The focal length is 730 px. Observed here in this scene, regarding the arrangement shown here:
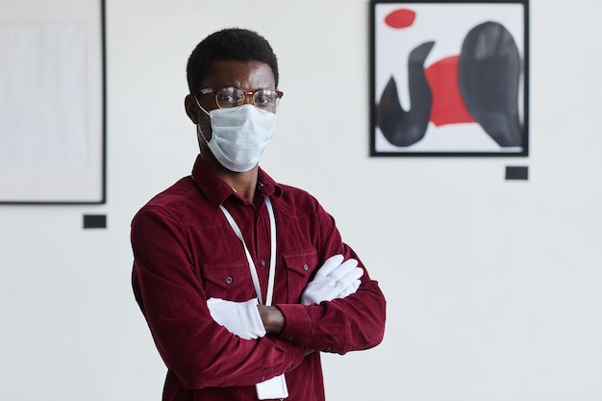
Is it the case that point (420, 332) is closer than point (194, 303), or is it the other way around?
point (194, 303)

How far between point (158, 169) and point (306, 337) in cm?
181

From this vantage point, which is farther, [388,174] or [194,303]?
[388,174]

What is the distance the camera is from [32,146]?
2.98m

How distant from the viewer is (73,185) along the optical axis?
2977mm

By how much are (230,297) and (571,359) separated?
7.19 feet

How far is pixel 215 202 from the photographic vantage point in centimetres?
131

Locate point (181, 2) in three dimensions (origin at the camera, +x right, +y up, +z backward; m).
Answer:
(-0.48, 0.80, -2.96)

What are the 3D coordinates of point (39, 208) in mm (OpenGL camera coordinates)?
(-1063, -31, -2986)

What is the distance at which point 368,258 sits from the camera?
3002mm

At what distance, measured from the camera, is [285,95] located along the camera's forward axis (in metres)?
3.00

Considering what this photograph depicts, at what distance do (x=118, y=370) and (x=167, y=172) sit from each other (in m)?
0.83

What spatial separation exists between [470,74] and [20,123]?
1.85 m

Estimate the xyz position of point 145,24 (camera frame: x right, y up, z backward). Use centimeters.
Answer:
(-63, 71, -296)

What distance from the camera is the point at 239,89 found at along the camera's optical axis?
1314 mm

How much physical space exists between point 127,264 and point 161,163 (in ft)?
1.42

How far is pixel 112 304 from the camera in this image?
2.98 m

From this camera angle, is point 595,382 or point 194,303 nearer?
point 194,303

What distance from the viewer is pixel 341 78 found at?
2980 millimetres

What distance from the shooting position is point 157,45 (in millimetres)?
2971

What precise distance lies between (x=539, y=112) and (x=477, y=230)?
547 millimetres
